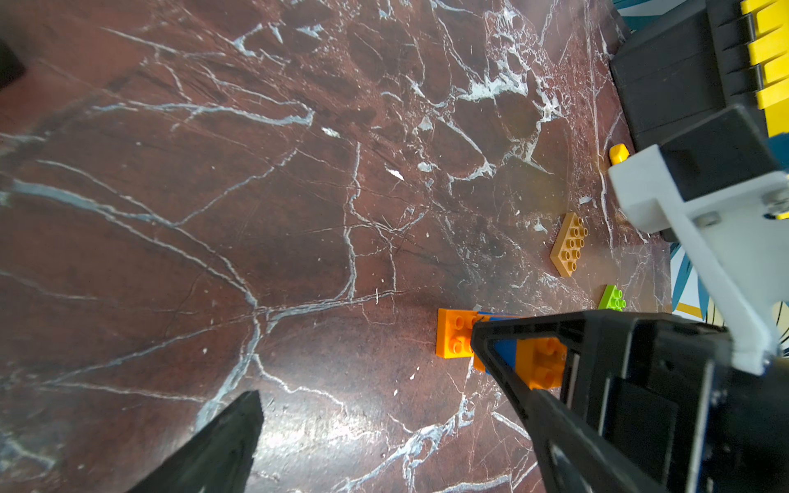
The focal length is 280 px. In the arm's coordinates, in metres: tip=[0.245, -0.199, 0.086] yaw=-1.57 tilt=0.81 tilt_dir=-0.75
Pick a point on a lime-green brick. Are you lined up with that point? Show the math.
Lime-green brick: at (612, 298)
Going straight down, the gripper lands at: (317, 352)
Offset right in the image ≈ 0.379 m
Offset up in the image ≈ 0.011 m
Image right, in the arm's axes = (cos(yaw), sin(yaw)) = (cos(-1.57), sin(-1.57)) = (0.001, -1.000)
Image up, in the arm's axes = (-sin(yaw), cos(yaw)) = (1.000, 0.001)
Move = offset right * image right + offset up * image up = 0.379 * (0.001, -1.000) + 0.011 * (1.000, 0.001) = (0.011, -0.379) m
Goal = tip + move = (0.245, -0.199) + (0.011, -0.379) = (0.256, -0.578) m
Distance to move = sqrt(0.011^2 + (-0.379)^2) = 0.379 m
Lined up (within 0.02 m)? 0.379 >= 0.02, so no
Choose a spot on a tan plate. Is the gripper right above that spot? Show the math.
Tan plate: at (569, 245)
Going straight down, the gripper lands at: (317, 352)
Offset right in the image ≈ 0.266 m
Offset up in the image ≈ 0.069 m
Image right, in the arm's axes = (cos(yaw), sin(yaw)) = (cos(-1.57), sin(-1.57)) = (0.001, -1.000)
Image up, in the arm's axes = (-sin(yaw), cos(yaw)) = (1.000, 0.001)
Move = offset right * image right + offset up * image up = 0.266 * (0.001, -1.000) + 0.069 * (1.000, 0.001) = (0.069, -0.266) m
Goal = tip + move = (0.245, -0.199) + (0.069, -0.266) = (0.314, -0.465) m
Distance to move = sqrt(0.069^2 + (-0.266)^2) = 0.275 m
Lined up (within 0.02 m)? 0.275 >= 0.02, so no
